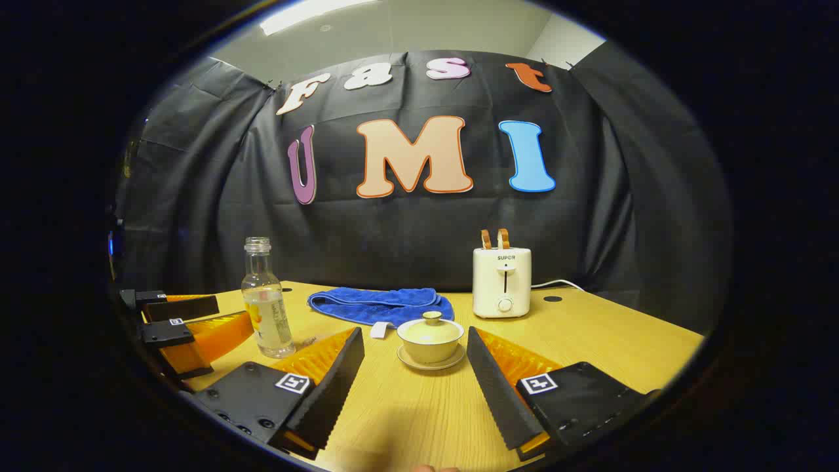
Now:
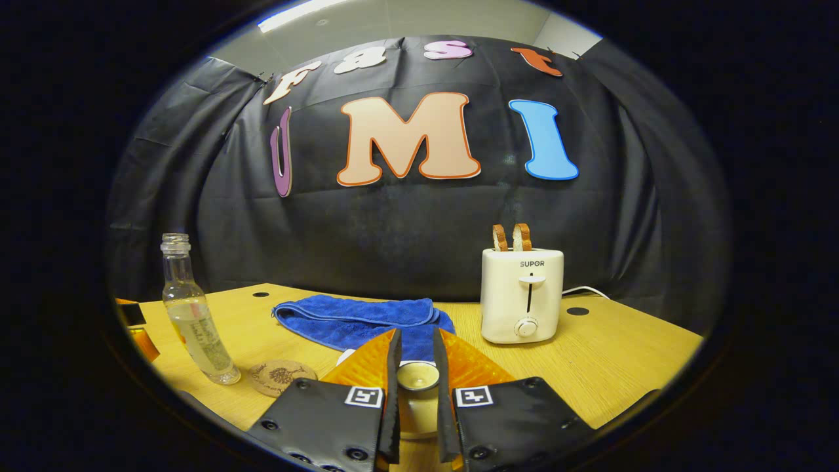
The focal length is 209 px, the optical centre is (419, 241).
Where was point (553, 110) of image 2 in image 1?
[538, 129]
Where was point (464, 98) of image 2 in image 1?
[461, 121]
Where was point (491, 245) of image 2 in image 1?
[480, 245]
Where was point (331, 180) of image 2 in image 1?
[350, 192]
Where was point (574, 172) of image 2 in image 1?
[551, 184]
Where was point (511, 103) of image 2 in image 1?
[501, 125]
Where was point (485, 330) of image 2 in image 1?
[475, 308]
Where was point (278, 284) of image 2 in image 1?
[296, 281]
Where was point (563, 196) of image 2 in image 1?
[541, 205]
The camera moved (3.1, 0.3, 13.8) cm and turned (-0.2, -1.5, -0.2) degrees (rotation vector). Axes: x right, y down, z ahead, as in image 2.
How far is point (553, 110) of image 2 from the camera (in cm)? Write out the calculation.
Match in image 1: (538, 129)
Lens distortion: too large to triangulate
Depth ≈ 45.3 cm
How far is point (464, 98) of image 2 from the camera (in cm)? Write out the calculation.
Match in image 1: (461, 121)
Lens distortion: too large to triangulate
Depth ≈ 49.2 cm
